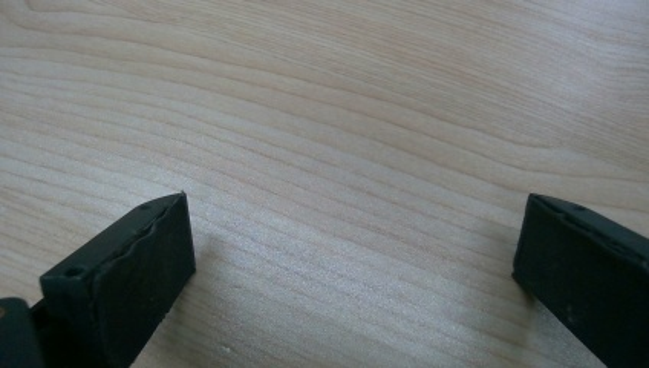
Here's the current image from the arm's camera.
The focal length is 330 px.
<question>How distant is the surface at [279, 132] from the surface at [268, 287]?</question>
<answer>5.3 cm</answer>
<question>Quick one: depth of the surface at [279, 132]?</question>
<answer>11.8 cm</answer>
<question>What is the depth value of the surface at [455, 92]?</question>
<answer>12.5 cm</answer>
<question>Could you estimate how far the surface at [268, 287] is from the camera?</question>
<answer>9.5 cm</answer>
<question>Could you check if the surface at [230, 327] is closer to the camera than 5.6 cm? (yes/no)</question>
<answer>No</answer>
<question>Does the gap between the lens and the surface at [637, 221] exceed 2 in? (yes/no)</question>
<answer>Yes</answer>
